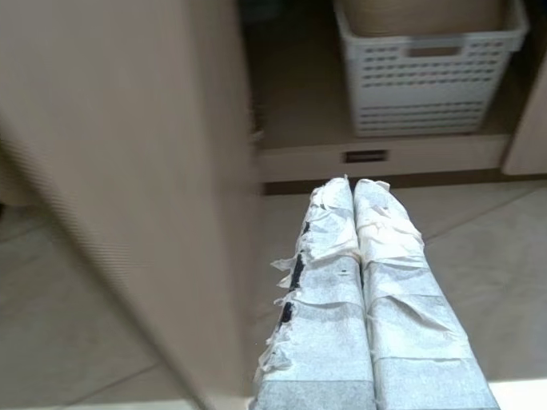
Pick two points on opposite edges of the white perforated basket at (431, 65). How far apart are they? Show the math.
Physical span ≈ 23.8 cm
Edge pixels: (347, 77), (511, 54)
Apparent span = sqrt((511 - 347)^2 + (77 - 54)^2) = 166 px
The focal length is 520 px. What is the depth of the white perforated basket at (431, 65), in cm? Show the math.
Depth = focal length * physical span / apparent span = 520 * 23.8 / 166 = 74.6 cm
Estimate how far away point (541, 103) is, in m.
0.737
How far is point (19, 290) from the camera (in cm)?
83.8
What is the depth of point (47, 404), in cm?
72.8
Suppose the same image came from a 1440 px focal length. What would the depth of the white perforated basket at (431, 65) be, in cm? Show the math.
Depth = focal length * physical span / apparent span = 1440 * 23.8 / 166 = 206.5 cm
